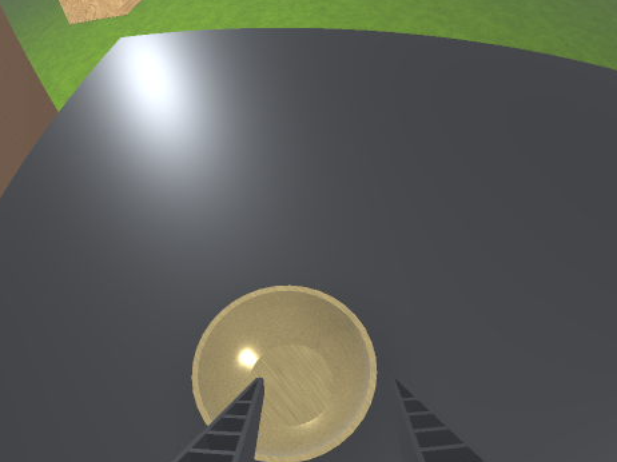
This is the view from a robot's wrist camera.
> Which of the spot at pixel (598,128) and the bowl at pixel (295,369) is closer to the fingertips of the robot arm?
The bowl
> What offset, measured in the gripper's frame, separates the fingertips from the spot at pixel (84,442), in metres? A rough figure will do.
0.14 metres to the left, 0.07 metres down, 0.02 metres forward
> Where does the spot at pixel (293,373) sit, left or right, with respect to the gripper?
Left
> How much more must the gripper move forward for its fingers to be level with the spot at pixel (293,373), in metres? A rough figure will do.
0.05 metres
